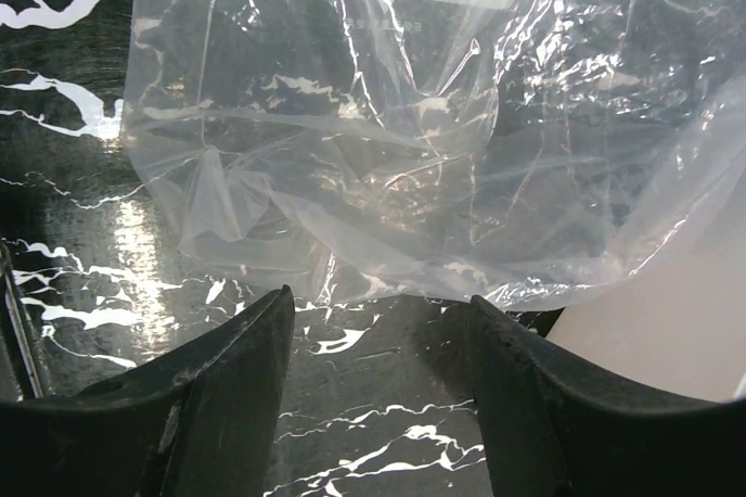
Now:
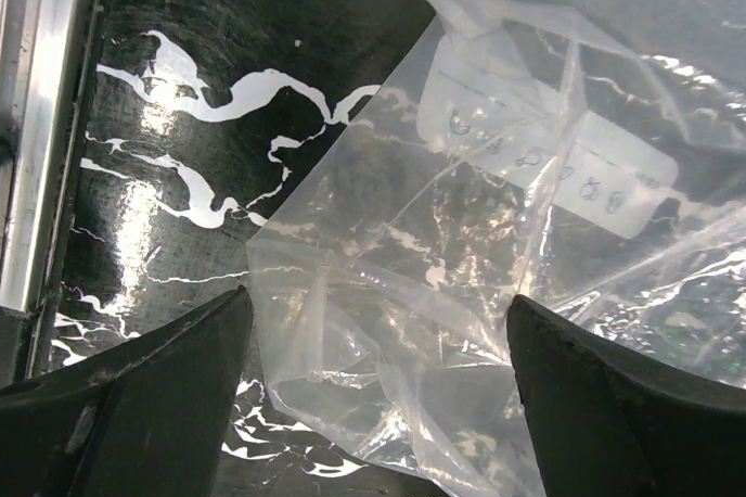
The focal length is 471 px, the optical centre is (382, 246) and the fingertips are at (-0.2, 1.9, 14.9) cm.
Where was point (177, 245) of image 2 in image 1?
[92, 166]
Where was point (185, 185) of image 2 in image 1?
[71, 101]
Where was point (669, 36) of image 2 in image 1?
out of view
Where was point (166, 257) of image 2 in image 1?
[88, 182]
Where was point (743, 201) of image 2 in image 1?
out of view
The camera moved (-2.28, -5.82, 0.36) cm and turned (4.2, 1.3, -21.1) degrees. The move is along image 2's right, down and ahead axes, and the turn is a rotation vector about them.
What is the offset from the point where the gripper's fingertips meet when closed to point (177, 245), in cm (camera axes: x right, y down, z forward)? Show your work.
Same point in image 1: (92, 166)
Lens distortion: small
Corrected for the turn = (92, 166) rotated by (-4.2, -1.3, 21.1) degrees = (125, 99)
Disparity in y = 99 - 245 = -146 px
Pixels from centre = 99 - 246 = -147 px
Depth = (focal length * move down - pixels from centre * move ahead) / disparity = (471 * (-5.82) - (-147) * 0.36) / (-146) = (-2741.22 - (-52.92)) / (-146) = -2688.3 / (-146) = 18.4 cm
Right of the camera = (x - centre x) * depth / focal length = (177 - 382) * 18.4 / 471 = -8.0 cm
Down from the camera = (y - centre y) * depth / focal length = (245 - 246) * 18.4 / 471 = 0.0 cm
Offset = (right, down, depth) - fingertips = (-8.0, 0.0, 18.4) - (-0.2, 1.9, 14.9) = (-7.8, -1.9, 3.5) cm
Between the fingers? no
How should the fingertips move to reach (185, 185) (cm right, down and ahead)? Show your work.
Same point in image 1: (71, 101)
Lens distortion: small
Corrected for the turn = (71, 101) rotated by (-4.2, -1.3, 21.1) degrees = (131, 34)
Disparity in y = 34 - 185 = -151 px
Pixels from centre = 34 - 246 = -212 px
Depth = (focal length * move down - pixels from centre * move ahead) / disparity = (471 * (-5.82) - (-212) * 0.36) / (-151) = (-2741.22 - (-76.32)) / (-151) = -2664.9 / (-151) = 17.6 cm
Right of the camera = (x - centre x) * depth / focal length = (185 - 382) * 17.6 / 471 = -7.4 cm
Down from the camera = (y - centre y) * depth / focal length = (185 - 246) * 17.6 / 471 = -2.3 cm
Offset = (right, down, depth) - fingertips = (-7.4, -2.3, 17.6) - (-0.2, 1.9, 14.9) = (-7.2, -4.2, 2.7) cm
Between the fingers? no
